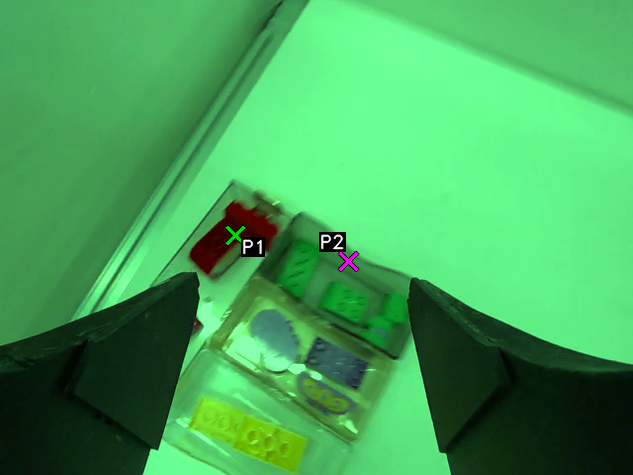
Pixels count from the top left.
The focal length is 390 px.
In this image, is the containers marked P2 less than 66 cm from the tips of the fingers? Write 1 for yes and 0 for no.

1

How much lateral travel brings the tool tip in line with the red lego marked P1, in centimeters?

left 8.1 cm

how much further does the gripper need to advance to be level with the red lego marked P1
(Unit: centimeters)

18.4 cm

